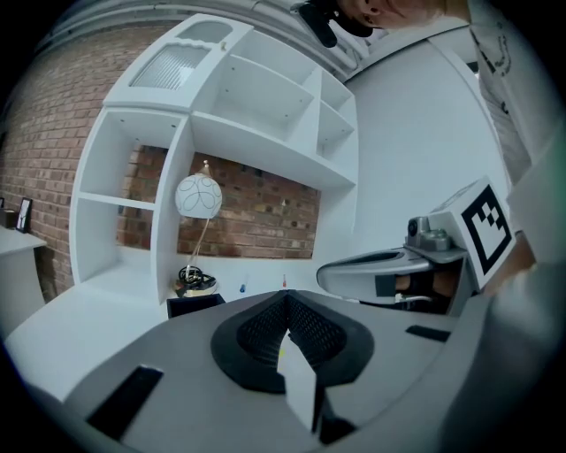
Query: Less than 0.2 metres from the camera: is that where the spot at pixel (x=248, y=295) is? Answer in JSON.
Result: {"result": false}
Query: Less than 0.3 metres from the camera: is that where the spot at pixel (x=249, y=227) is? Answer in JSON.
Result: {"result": false}
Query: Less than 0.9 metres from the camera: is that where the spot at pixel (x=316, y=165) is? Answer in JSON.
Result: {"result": true}
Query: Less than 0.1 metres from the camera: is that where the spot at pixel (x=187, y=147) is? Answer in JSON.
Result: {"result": false}
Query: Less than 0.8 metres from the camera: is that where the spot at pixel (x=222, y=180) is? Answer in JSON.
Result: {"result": true}
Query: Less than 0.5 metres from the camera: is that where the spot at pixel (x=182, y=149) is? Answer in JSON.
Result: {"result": true}
